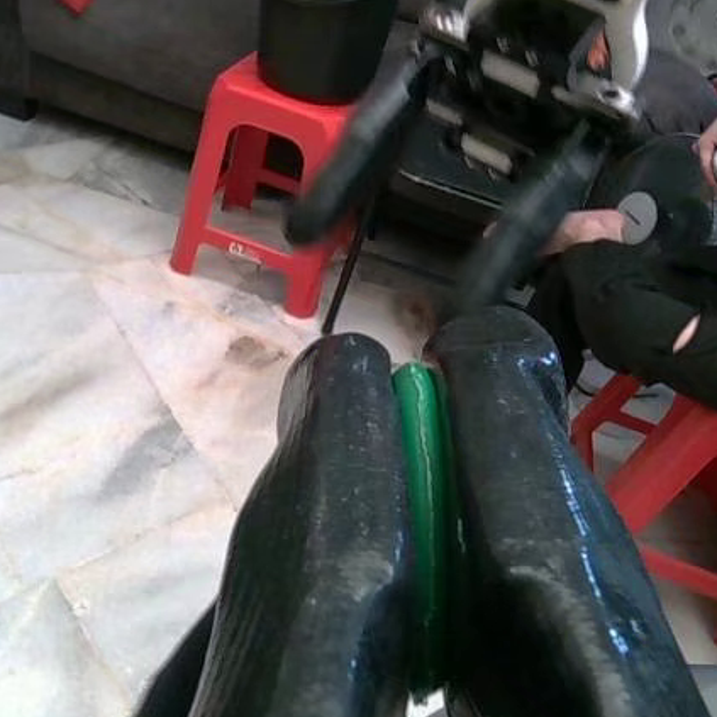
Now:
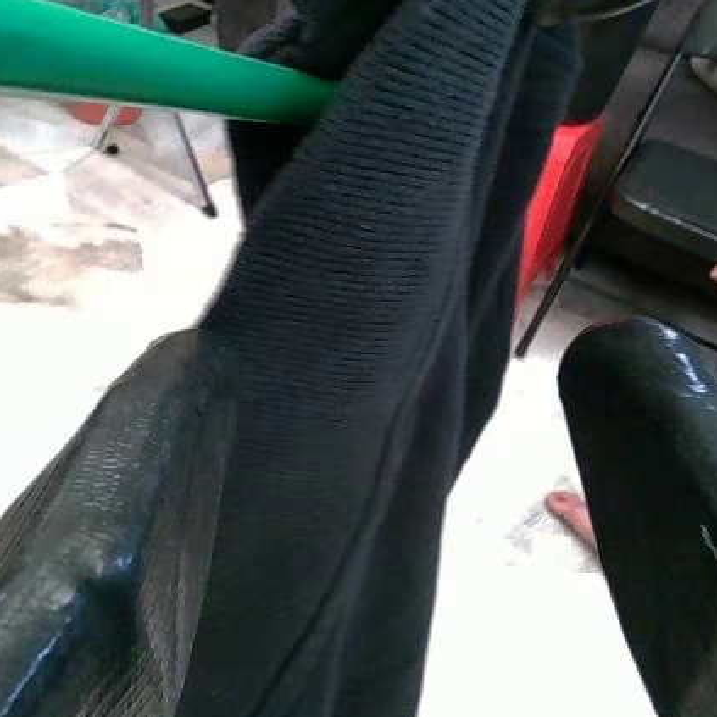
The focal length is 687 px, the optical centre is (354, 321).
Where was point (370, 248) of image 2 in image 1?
moved
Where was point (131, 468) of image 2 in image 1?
on the gripper
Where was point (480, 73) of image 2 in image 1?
moved
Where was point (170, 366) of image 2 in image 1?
on the gripper
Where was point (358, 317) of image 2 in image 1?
moved
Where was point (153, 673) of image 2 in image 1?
on the gripper
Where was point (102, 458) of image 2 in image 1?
on the gripper
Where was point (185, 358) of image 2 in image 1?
on the gripper
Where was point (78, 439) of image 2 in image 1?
on the gripper
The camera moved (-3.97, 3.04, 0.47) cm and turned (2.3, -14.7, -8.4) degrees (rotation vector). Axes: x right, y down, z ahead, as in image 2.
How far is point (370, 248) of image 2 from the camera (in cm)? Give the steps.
In image 1: it moved, so can't triangulate
Estimated depth ~ 9.8 cm
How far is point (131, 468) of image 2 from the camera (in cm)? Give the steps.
In image 1: it moves with the camera, so can't triangulate
Estimated depth ~ 6.2 cm
